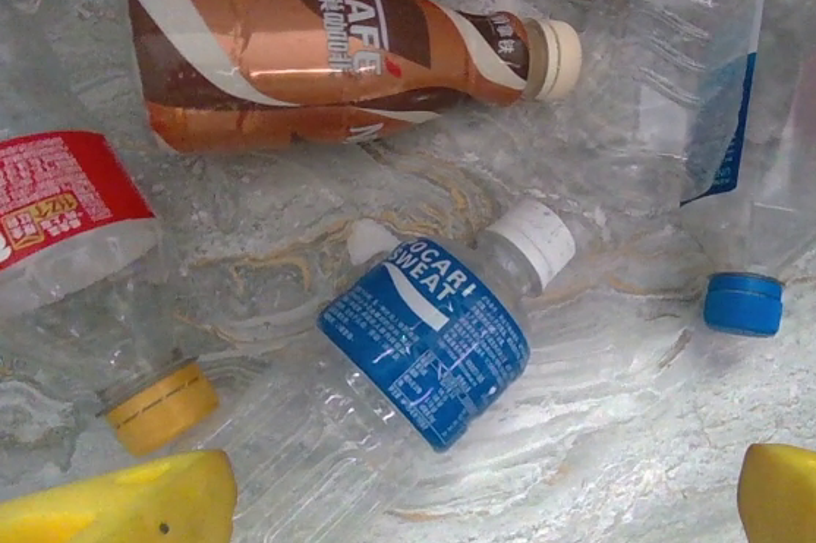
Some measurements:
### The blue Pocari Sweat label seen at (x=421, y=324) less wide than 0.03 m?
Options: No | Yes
No

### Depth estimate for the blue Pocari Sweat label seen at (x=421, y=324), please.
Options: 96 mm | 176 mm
176 mm

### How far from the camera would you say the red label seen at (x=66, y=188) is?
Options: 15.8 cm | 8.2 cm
15.8 cm

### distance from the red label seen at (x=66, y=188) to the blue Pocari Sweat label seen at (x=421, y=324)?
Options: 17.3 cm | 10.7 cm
10.7 cm

